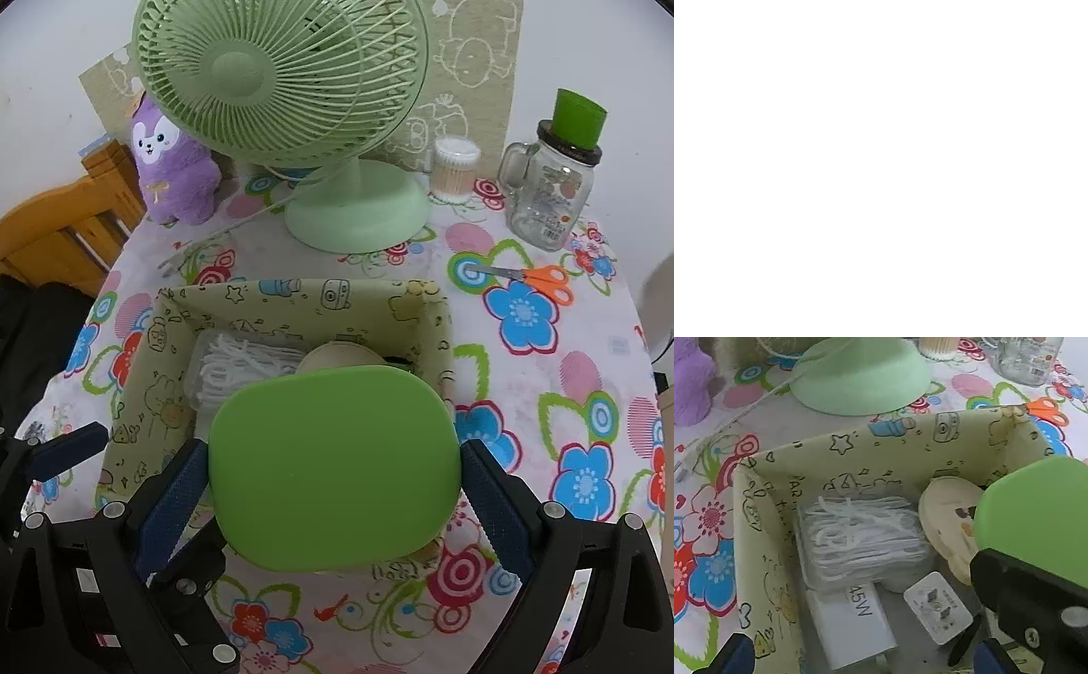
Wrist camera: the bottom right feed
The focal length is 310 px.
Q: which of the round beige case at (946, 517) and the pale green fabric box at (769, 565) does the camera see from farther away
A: round beige case
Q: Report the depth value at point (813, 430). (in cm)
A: 31.7
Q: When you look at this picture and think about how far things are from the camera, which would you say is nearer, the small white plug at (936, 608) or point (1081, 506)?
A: point (1081, 506)
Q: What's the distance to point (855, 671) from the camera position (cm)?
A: 18.7
